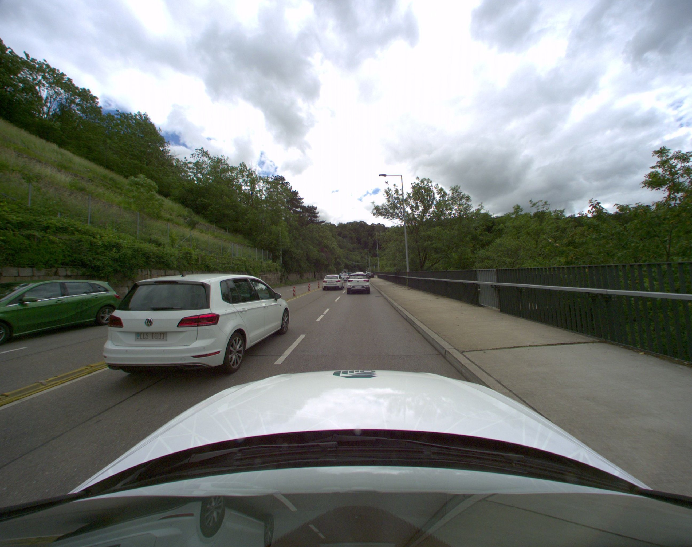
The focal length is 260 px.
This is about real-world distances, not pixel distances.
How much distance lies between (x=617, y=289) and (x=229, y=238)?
38623 mm

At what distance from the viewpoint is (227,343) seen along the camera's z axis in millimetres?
3845

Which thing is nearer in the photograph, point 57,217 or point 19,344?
point 19,344

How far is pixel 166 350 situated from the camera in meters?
2.92

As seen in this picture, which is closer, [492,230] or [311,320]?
[311,320]

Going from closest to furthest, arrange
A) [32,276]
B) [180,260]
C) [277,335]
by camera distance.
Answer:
[277,335] < [32,276] < [180,260]

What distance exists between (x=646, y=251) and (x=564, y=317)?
325 cm

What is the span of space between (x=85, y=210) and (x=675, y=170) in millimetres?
22319

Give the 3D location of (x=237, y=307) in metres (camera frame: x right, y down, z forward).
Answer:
(-1.90, 0.58, 4.33)

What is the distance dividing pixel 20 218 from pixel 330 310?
12.0 meters

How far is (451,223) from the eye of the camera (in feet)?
72.0

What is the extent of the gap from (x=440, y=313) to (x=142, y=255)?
14620 millimetres

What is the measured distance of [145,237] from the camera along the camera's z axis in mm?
16137

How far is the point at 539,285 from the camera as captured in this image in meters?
6.08

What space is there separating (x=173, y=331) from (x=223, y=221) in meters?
44.9

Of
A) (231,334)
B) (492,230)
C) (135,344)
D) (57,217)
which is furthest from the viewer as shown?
(492,230)

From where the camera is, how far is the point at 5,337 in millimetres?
6285

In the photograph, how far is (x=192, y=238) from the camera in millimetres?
22918

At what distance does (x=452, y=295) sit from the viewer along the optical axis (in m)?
11.8

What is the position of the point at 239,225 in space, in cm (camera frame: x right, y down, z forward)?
(-1751, -723, 4074)

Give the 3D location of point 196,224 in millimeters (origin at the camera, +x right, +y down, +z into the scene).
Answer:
(-18248, -5532, 30592)

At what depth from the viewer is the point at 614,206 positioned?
6.51 metres

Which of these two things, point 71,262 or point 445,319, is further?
point 71,262
